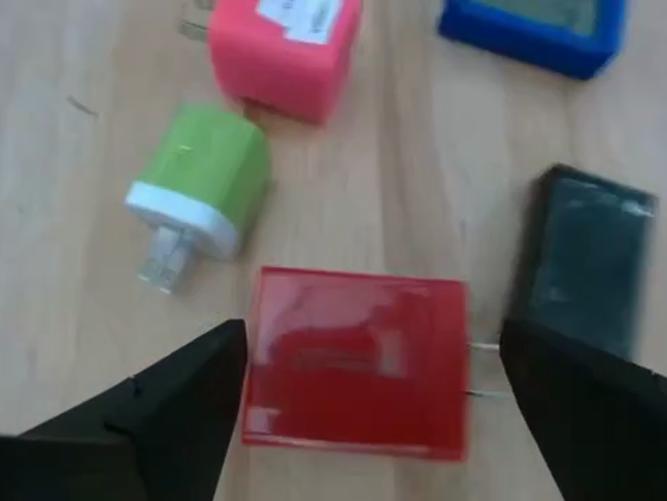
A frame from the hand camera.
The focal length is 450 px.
How far does the arm still need to advance before the fingertips are even with the green plug cube at pixel [199, 177], in millimetres? Digits only.
27
Quick sanity check: is the pink cube at pixel [285, 50] closer than 100 millimetres to the end effector tips?
yes
how much left or right till im lined up with the green plug cube at pixel [199, 177]
Report lengths in millimetres.
left: 46
Calculate the end-effector-frame translation, excluding approach, that aligns the gripper with the flat red block. Report lengths in millimetres.
left: 3 / down: 11
Depth reading at the flat red block, in millimetres? Digits only.
116
